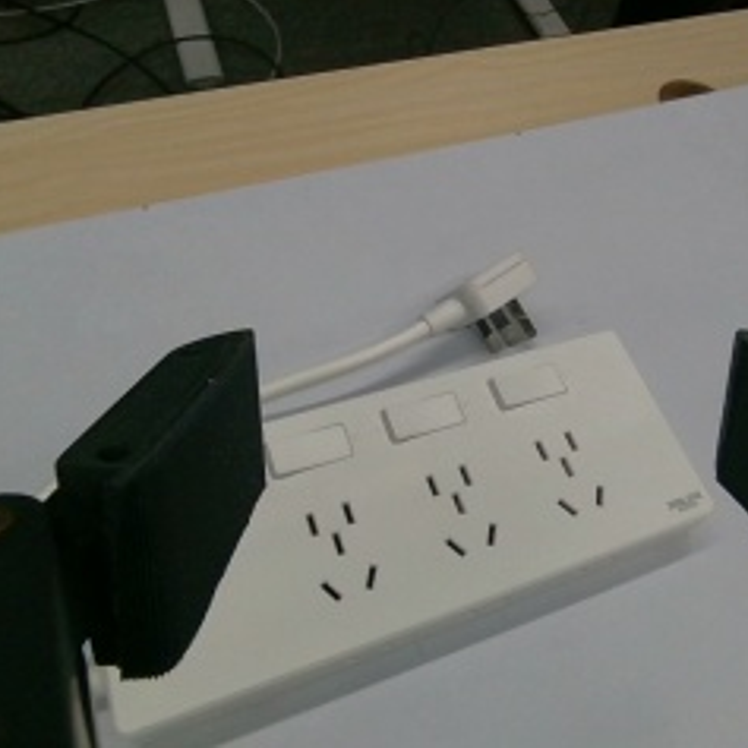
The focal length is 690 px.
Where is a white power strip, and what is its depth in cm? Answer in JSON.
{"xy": [484, 490], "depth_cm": 24.5}
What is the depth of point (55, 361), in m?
0.27
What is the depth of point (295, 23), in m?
1.42
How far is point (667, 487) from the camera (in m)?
0.25
